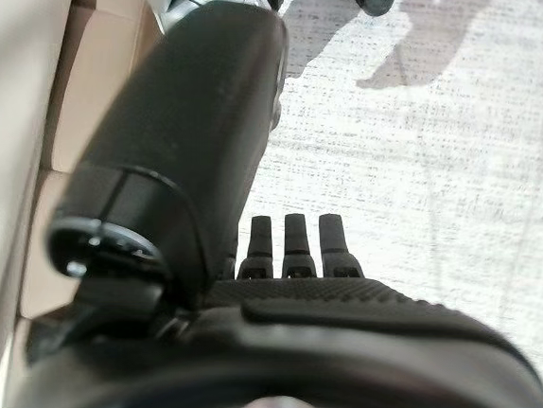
1. How far is the spot at (388, 8) from me, looking through this camera? I need it in centimeters. Digits only.
56.2
2. How far is the spot at (522, 248) from me, looking through this camera? I need it in centimeters. Digits only.
62.7
3. How far is the spot at (391, 48) from me, looking through this camera? I need it in centimeters. Digits only.
61.2
4. How far is the spot at (359, 64) from me, looking through this camera? I need it in centimeters. Digits only.
61.5
5. How far is the spot at (17, 152) from me, looking through this camera? I need it in centimeters. Digits only.
34.7
6. How far is the spot at (536, 52) from me, looking through this camera? I need it in centimeters. Digits only.
59.8
7. Give the depth of the spot at (507, 118) relative to the camera. I need it in centimeters. Digits only.
61.1
8. Distance of the spot at (507, 118) relative to the spot at (359, 64)? I need it in centimeters. Digits only.
31.4
